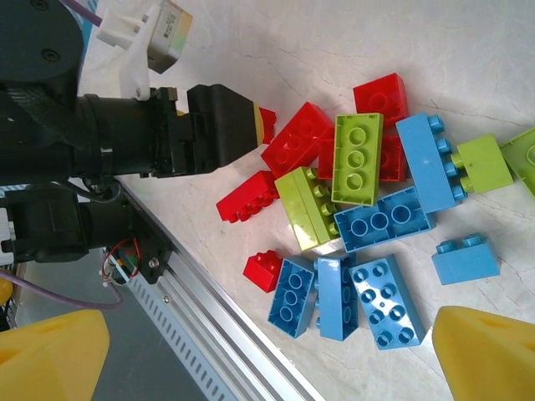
Q: For the lime green brick @ (359, 131) to come early in a sideways sweep across the picture, which side should the sweep start on, right or left?
A: Right
Q: Suppose the photo is turned upside down. Does the blue brick @ (389, 308) end up nearer the bottom than the lime green brick @ (359, 131)?
A: No
Q: To centre the lime green brick @ (359, 131), which direction would be counterproductive to pan, right or left?
A: Left
